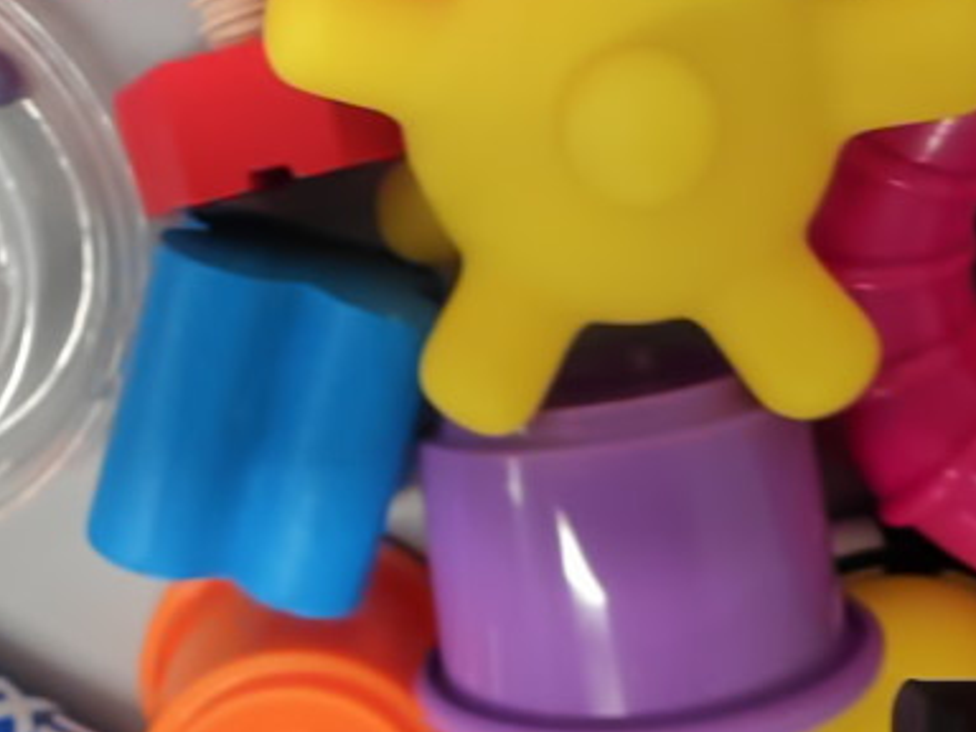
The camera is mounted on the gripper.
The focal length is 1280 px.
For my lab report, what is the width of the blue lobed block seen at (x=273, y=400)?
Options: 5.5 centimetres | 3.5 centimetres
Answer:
3.5 centimetres
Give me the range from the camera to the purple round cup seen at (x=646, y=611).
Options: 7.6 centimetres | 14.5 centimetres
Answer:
14.5 centimetres
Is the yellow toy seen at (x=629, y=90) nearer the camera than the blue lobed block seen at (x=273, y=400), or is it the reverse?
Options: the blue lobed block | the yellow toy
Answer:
the yellow toy
